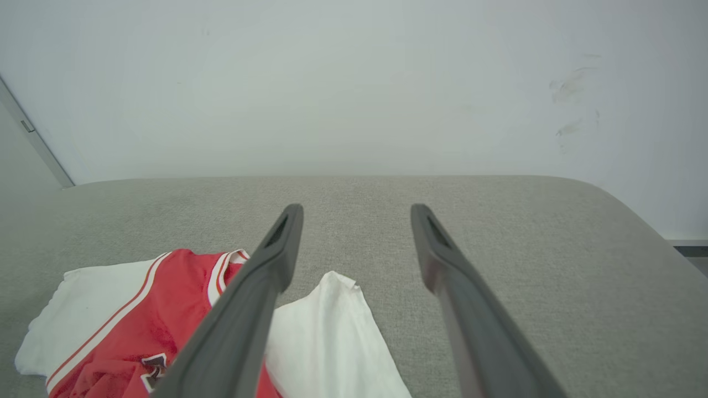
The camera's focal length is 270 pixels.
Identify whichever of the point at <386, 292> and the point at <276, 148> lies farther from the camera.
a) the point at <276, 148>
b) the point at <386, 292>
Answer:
a) the point at <276, 148>
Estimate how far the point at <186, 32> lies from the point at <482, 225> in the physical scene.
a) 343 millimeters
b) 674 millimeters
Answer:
b) 674 millimeters
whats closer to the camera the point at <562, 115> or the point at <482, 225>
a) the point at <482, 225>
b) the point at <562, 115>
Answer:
a) the point at <482, 225>
